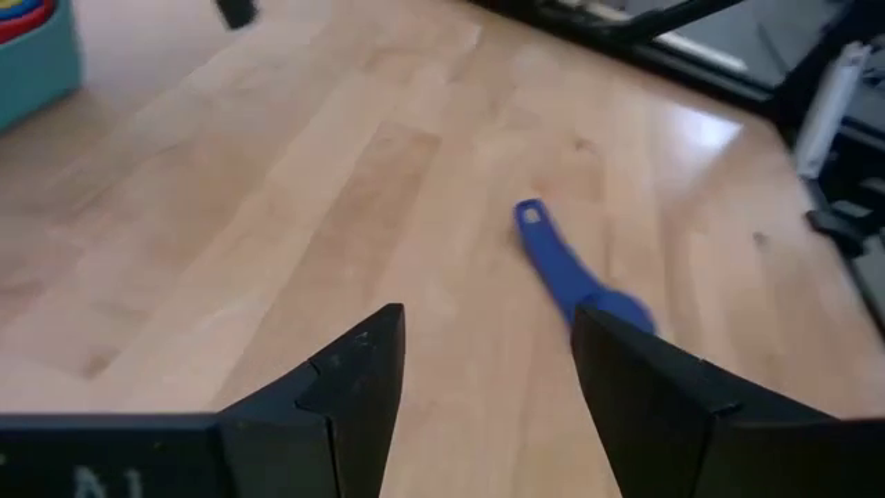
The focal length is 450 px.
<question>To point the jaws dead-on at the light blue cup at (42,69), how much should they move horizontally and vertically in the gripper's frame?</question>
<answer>238mm left, 67mm up</answer>
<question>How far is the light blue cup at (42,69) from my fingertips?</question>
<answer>302mm</answer>
